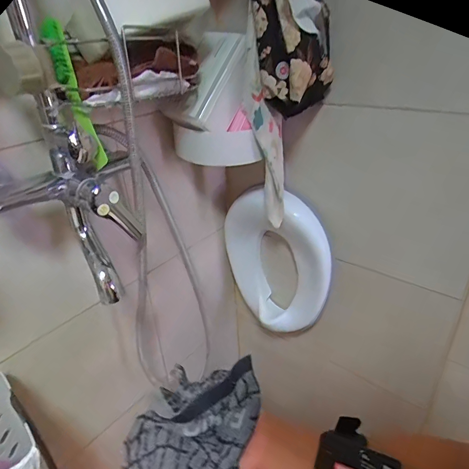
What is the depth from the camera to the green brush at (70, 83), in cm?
42.8
